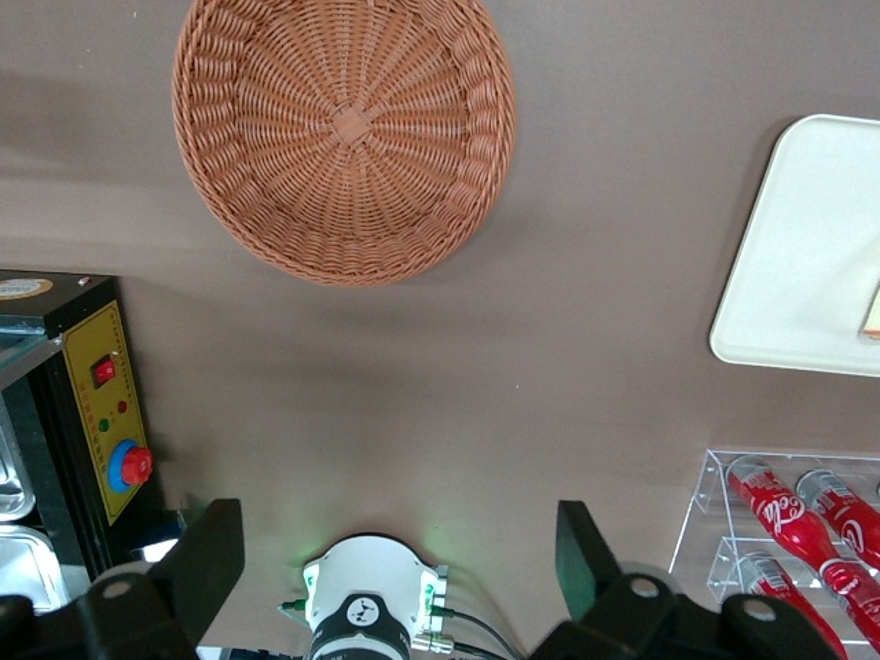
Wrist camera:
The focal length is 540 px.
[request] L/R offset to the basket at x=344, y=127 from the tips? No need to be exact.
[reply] Left by 0.08 meters
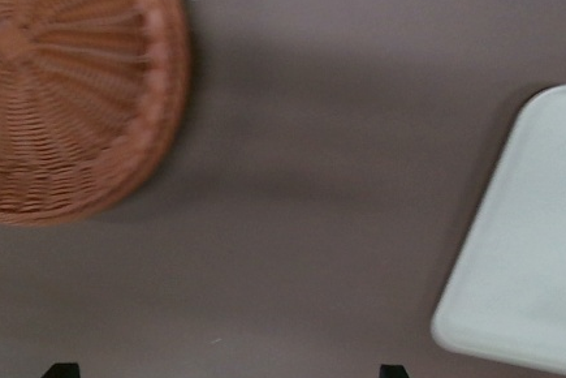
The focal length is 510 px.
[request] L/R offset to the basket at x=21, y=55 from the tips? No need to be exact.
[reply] Left by 0.19 meters
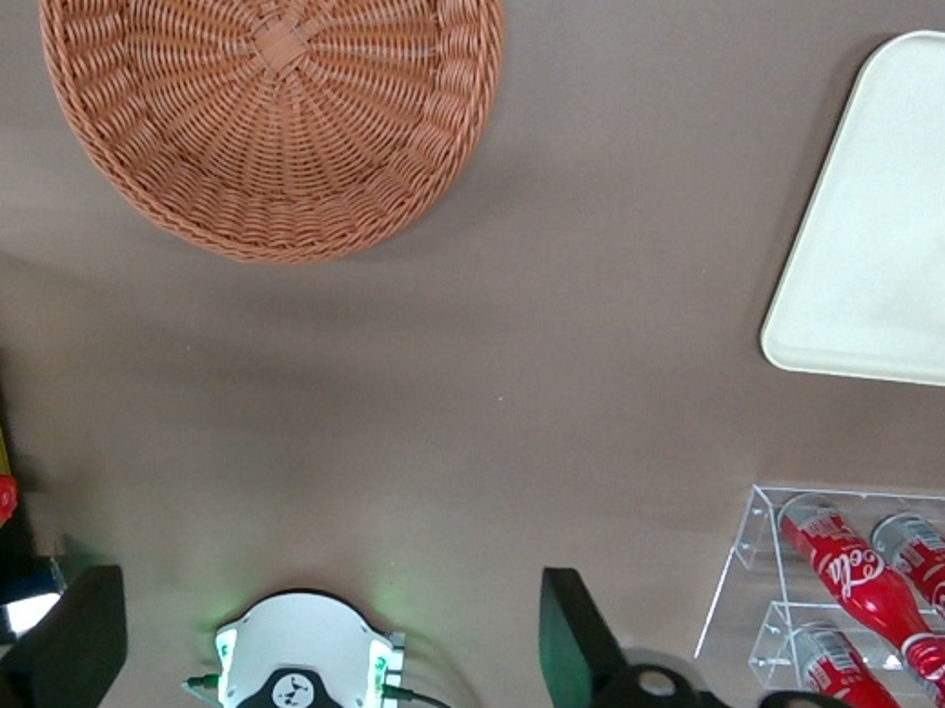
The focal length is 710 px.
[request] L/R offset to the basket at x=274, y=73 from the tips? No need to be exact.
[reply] Left by 0.07 meters
